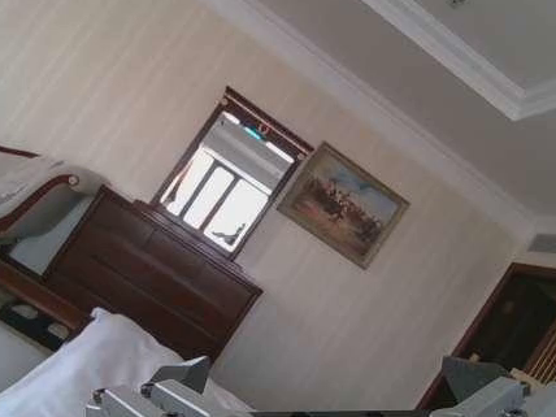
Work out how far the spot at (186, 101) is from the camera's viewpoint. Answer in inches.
Approx. 143.7 in.

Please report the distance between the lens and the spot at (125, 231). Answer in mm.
Approx. 3130 mm.

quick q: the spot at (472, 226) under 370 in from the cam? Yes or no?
Yes.

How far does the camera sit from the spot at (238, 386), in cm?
Approx. 362.7 cm.

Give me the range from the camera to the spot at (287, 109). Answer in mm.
Approx. 3744 mm.

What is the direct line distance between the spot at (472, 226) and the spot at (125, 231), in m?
Approx. 2.543 m.

